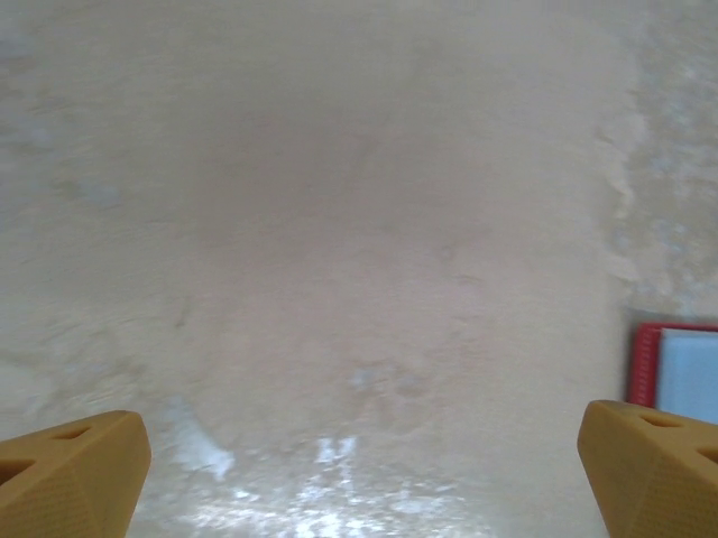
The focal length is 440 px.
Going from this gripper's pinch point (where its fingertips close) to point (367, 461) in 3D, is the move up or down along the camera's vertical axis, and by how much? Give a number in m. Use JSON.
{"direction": "down", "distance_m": 0.045}

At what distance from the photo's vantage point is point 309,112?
17.2cm

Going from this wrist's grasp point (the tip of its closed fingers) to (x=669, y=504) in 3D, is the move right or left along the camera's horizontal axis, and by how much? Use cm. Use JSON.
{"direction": "right", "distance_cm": 4.9}

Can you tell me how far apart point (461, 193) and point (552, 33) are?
85mm

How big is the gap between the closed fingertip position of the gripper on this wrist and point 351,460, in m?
0.09

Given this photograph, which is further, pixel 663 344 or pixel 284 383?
pixel 663 344

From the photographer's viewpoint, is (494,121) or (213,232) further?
(494,121)

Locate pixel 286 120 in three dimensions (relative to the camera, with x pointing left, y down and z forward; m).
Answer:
(0.026, -0.057, 0.170)

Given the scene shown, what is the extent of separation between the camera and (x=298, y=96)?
17.1 cm

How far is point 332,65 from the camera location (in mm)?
173

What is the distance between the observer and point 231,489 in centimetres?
16.7

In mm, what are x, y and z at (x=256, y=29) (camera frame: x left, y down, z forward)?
(38, -91, 167)

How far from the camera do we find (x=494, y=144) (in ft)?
0.61

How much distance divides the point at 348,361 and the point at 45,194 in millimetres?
127

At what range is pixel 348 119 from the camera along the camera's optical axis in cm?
17.5

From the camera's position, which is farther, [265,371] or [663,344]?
[663,344]

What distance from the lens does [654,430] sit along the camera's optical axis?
0.07 metres

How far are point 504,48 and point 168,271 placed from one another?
16.7cm

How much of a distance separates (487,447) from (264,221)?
0.13m

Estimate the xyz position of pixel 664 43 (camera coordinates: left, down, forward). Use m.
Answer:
(-0.146, -0.105, 0.204)

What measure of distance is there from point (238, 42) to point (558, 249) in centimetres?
15.8

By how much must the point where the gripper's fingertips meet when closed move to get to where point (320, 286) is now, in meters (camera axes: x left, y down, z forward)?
(0.014, -0.026, 0.079)

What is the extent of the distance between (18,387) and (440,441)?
16.1 cm

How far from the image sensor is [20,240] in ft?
0.50

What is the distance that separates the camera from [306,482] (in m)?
0.17
